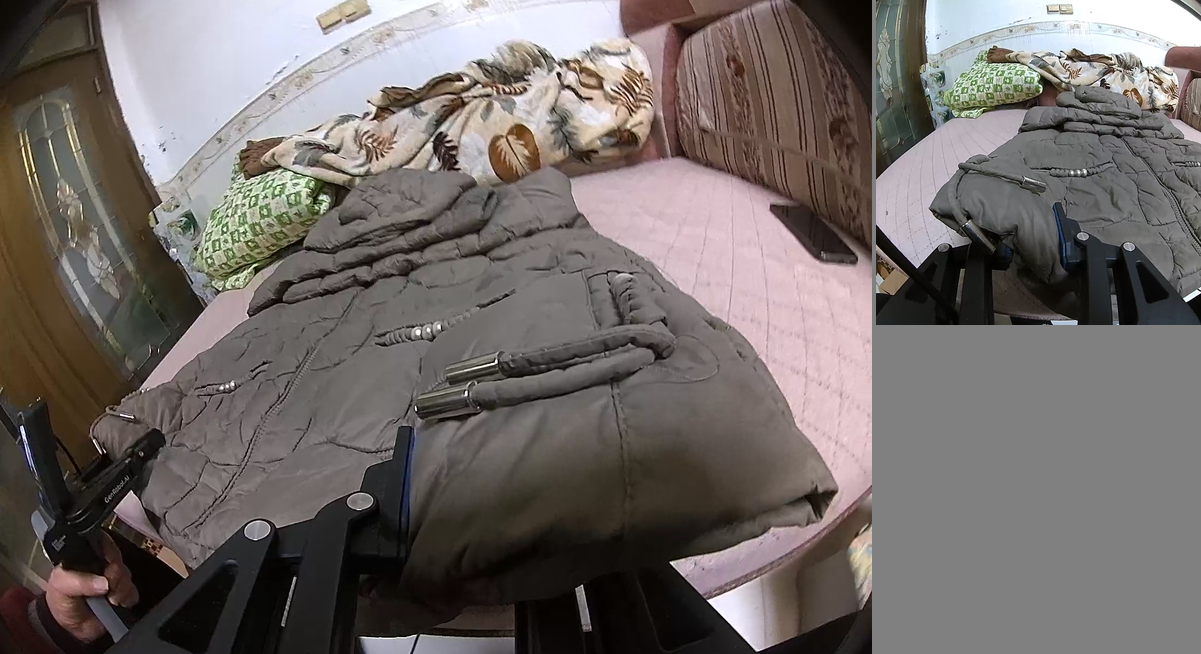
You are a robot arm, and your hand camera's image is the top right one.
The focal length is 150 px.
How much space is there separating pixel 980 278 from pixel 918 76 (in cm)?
122.4

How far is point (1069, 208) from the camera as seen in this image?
159 millimetres

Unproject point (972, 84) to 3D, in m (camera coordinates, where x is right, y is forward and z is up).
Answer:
(-0.324, 0.637, 0.384)

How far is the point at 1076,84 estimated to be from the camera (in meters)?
0.63

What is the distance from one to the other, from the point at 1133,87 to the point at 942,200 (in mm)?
843

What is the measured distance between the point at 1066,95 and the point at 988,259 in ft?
1.63

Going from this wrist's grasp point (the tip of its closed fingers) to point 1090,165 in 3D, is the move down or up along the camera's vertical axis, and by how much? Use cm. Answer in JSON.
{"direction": "up", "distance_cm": 3.4}

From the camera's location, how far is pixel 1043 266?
68 millimetres

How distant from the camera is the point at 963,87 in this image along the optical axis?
644mm

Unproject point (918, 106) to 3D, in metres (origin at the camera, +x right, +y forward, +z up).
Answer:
(-0.840, 0.791, 0.402)

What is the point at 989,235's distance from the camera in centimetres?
7.2

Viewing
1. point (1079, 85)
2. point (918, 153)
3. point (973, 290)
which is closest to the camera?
point (973, 290)

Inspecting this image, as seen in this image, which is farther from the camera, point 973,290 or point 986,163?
point 986,163

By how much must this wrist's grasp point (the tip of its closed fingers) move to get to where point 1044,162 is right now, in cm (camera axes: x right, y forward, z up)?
(1.1, 10.3, 3.8)

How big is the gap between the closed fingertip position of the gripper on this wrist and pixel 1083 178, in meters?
0.10

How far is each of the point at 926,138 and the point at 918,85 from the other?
22.49 inches

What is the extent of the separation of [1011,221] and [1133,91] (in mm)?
805

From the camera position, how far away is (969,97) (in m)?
0.65

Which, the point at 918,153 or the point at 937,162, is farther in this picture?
the point at 918,153

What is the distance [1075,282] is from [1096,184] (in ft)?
0.46

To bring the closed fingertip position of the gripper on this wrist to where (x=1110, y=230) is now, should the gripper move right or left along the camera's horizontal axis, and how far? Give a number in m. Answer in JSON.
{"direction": "right", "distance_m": 0.071}

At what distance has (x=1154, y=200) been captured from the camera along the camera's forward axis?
14.2cm

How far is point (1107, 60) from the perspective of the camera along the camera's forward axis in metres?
0.65

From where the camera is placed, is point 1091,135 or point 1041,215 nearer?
point 1041,215

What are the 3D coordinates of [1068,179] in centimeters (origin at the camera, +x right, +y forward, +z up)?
(4.0, 20.0, -2.2)

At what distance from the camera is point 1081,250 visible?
0.07 metres

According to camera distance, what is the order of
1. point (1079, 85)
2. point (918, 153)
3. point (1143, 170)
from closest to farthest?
point (1143, 170)
point (918, 153)
point (1079, 85)
